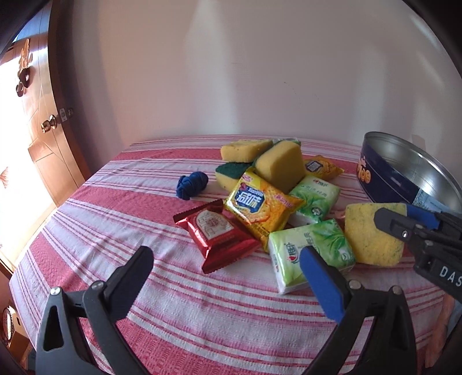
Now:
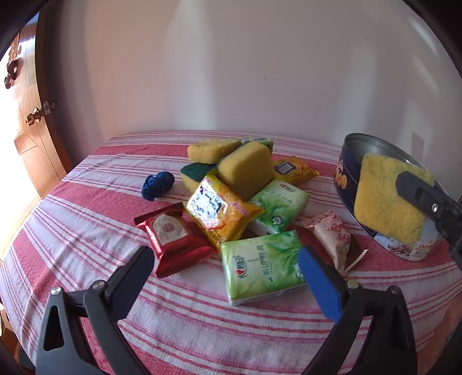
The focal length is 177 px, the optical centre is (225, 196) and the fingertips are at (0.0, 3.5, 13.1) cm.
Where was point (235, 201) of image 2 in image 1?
[277, 194]
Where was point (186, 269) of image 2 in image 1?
[232, 263]
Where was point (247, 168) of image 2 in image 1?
[284, 164]
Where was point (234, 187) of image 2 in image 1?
[273, 183]
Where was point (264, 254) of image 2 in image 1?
[311, 240]
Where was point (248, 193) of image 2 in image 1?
[285, 188]
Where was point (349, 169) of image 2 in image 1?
[372, 164]
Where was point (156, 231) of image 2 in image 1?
[201, 226]
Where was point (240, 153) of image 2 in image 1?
[276, 151]
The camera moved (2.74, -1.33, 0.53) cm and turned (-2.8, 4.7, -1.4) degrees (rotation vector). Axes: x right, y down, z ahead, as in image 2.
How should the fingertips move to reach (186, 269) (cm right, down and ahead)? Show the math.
In image 1: (232, 263)
Lens distortion: too large to triangulate
Depth ~ 15.0 cm
Right of the camera ~ -3.6 cm
Down from the camera ~ 6.7 cm
From the fingertips = (right, down, depth) - fingertips = (-3.6, 6.7, 15.0) - (0.0, 3.5, 13.1) = (-3.6, 3.2, 1.9) cm
Between the fingers? no
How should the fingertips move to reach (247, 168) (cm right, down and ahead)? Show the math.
In image 1: (284, 164)
Lens distortion: too large to triangulate
Depth ~ 18.8 cm
Right of the camera = (x - centre x) * depth / focal length = (247 - 225) * 18.8 / 177 = 2.3 cm
Down from the camera = (y - centre y) * depth / focal length = (168 - 196) * 18.8 / 177 = -3.0 cm
From the fingertips = (right, down, depth) - fingertips = (2.3, -3.0, 18.8) - (0.0, 3.5, 13.1) = (2.3, -6.5, 5.7) cm
Between the fingers? no
